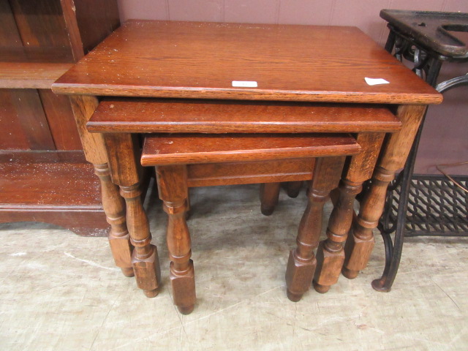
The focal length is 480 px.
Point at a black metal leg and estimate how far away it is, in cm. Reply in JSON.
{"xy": [402, 203], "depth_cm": 99.0}
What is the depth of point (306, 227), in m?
0.90
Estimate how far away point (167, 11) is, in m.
1.12
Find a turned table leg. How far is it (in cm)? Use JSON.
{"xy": [106, 183], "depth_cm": 90.3}
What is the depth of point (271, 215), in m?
1.26
